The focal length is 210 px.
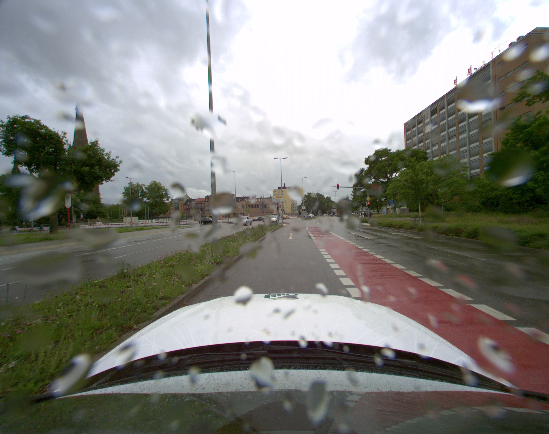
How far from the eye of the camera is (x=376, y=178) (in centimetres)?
6232

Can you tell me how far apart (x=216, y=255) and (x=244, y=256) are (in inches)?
52.6

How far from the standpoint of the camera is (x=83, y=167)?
66.7 ft

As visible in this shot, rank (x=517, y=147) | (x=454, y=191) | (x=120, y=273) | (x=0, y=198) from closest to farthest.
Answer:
1. (x=120, y=273)
2. (x=517, y=147)
3. (x=454, y=191)
4. (x=0, y=198)

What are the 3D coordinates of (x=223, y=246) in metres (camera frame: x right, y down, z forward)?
(-2.18, 1.21, 8.12)

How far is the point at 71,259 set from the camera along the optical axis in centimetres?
919

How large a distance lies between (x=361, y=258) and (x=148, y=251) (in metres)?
9.28

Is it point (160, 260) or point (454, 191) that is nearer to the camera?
point (160, 260)

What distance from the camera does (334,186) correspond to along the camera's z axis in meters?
30.2

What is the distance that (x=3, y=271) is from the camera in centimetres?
751

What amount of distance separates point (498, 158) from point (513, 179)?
162 inches

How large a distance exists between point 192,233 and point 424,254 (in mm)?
19152

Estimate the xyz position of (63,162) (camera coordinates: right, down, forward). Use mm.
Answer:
(-20605, -5019, 19698)

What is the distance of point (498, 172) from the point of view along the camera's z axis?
14.2m

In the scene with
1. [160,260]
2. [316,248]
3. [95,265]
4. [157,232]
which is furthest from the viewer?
[157,232]

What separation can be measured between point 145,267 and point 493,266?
9394 mm

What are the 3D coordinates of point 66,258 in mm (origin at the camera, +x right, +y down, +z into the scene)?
(-9593, 1924, 9312)

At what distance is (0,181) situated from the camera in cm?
7171

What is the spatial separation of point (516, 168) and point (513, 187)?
138cm

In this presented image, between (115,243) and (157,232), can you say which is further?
(157,232)

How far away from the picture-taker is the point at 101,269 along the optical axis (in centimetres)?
638

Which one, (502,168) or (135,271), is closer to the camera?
(135,271)

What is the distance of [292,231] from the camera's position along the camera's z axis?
62.6 ft
